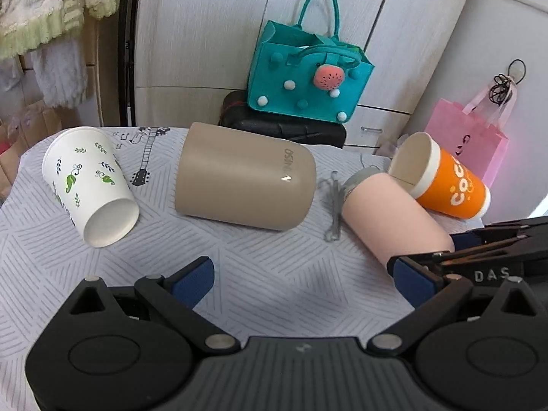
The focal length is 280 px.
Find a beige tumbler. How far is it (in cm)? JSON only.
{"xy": [237, 177], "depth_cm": 19.4}
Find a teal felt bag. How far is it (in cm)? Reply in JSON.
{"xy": [303, 74], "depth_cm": 62.9}
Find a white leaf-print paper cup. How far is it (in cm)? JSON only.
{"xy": [81, 170], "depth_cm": 15.6}
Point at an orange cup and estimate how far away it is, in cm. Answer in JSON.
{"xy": [440, 183], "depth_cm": 29.3}
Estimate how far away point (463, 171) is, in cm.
30.5
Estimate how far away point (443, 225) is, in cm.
33.0
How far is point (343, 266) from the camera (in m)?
0.24
